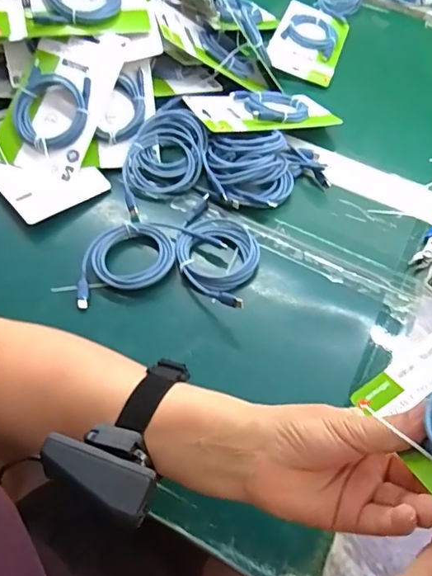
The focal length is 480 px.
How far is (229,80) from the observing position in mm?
635

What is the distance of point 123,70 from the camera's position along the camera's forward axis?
569mm

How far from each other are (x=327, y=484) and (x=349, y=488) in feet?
0.04

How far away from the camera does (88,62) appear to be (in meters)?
0.56

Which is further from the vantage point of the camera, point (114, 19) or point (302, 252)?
point (114, 19)

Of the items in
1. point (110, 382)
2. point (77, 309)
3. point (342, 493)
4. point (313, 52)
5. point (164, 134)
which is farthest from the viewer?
point (313, 52)

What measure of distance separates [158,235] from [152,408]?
0.778ft

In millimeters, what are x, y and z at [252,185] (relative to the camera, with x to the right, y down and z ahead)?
(41, -112, 527)

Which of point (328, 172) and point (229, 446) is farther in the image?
point (328, 172)

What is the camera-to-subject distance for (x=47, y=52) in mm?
565

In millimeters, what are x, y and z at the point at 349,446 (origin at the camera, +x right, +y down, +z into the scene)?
(77, 91, 266)

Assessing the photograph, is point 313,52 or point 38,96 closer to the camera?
point 38,96

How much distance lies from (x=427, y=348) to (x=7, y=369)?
11.23 inches

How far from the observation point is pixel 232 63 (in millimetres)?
614

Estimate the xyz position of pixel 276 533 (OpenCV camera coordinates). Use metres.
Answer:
(0.046, 0.185, 0.353)

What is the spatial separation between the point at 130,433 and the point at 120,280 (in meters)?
0.22

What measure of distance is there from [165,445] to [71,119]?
399 mm

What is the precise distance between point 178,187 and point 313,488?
370 mm

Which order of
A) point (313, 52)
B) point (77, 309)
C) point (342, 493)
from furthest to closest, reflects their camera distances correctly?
point (313, 52) → point (77, 309) → point (342, 493)

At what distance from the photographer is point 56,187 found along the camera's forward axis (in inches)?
21.14

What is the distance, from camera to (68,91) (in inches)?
21.83

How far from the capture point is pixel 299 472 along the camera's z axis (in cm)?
27.7

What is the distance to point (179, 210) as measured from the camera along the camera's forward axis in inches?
21.34
